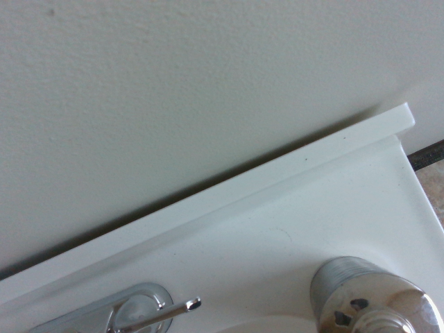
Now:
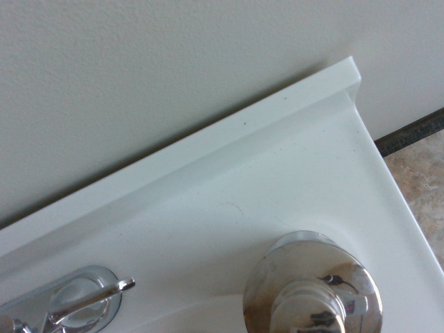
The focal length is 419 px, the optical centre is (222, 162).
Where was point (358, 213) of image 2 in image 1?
[401, 243]
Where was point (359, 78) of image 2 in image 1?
[413, 123]
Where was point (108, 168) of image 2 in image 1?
[173, 194]
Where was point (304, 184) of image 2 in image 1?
[351, 213]
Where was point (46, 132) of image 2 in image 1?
[142, 167]
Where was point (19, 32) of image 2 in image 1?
[161, 94]
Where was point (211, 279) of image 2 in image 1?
[260, 299]
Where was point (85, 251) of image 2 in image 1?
[140, 268]
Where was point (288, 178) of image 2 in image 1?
[336, 208]
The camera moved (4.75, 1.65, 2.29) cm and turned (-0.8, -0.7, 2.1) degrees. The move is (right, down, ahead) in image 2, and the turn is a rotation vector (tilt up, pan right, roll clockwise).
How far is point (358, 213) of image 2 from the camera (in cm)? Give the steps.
Match in image 1: (401, 243)
Lens distortion: small
Corrected for the turn = (401, 243) rotated by (0.8, 0.7, -2.1) degrees = (409, 231)
Shift in x = 409 − 358 = 51 px
Pixels from centre = 409 − 222 = 187 px
Depth = (focal length × move right − pixels from centre × move ahead) ÷ shift = (419 × 4.75 − 187 × 2.29) ÷ 51 = (1990.25 − 428.23) ÷ 51 = 1562.02 ÷ 51 = 30.6 cm
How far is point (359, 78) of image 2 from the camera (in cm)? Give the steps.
Match in image 1: (413, 123)
Lens distortion: small
Corrected for the turn = (413, 123) rotated by (0.8, 0.7, -2.1) degrees = (418, 110)
Shift in x = 418 − 359 = 59 px
Pixels from centre = 418 − 222 = 196 px
Depth = (focal length × move right − pixels from centre × move ahead) ÷ shift = (419 × 4.75 − 196 × 2.29) ÷ 59 = (1990.25 − 448.84) ÷ 59 = 1541.41 ÷ 59 = 26.1 cm
